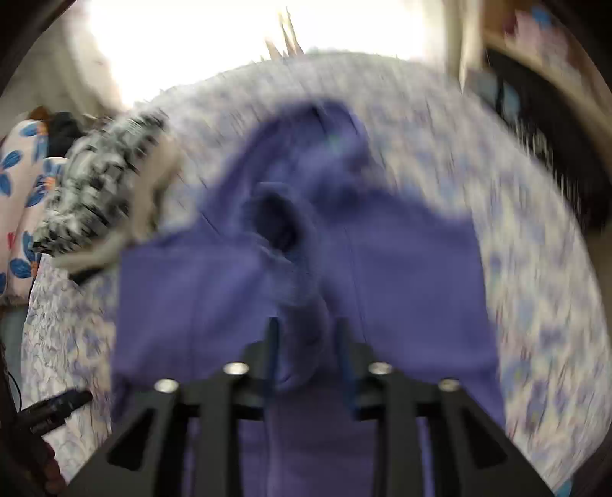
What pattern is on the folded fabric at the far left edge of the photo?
It has blue flower or petal shapes on a pale pink background.
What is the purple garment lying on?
A pale patterned fabric surface
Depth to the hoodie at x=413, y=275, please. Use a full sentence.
Looking through the camera, the hoodie at x=413, y=275 is about 243 millimetres away.
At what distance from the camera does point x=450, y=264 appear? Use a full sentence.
The range from the camera to point x=450, y=264 is 239 millimetres.
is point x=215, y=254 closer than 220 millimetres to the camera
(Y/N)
N
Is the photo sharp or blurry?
Blurry
